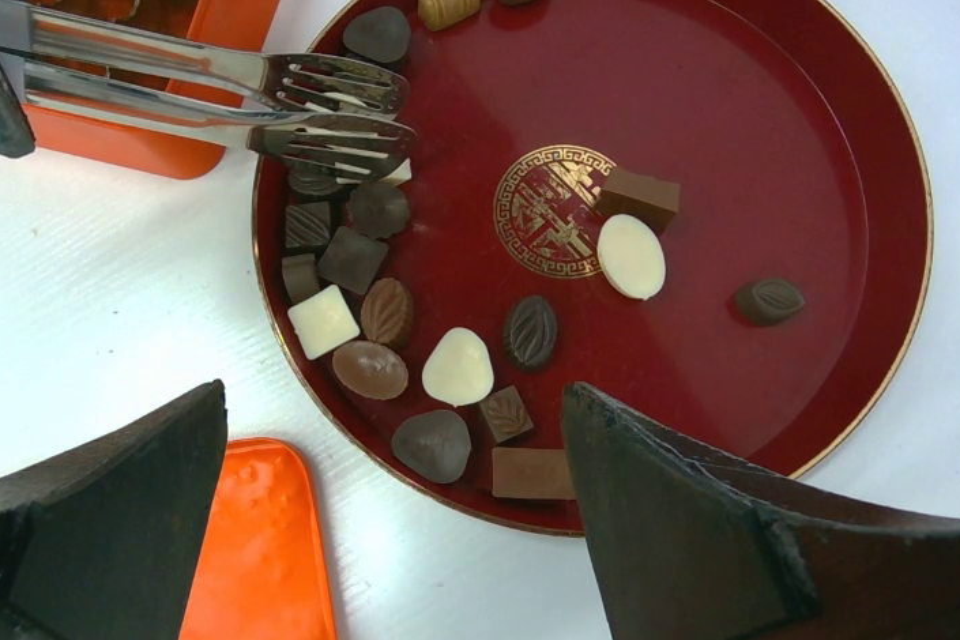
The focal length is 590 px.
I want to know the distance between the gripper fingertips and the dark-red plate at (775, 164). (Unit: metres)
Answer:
0.250 metres.
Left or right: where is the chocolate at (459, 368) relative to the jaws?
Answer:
Right.
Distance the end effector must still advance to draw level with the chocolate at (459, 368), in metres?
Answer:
0.071 metres.
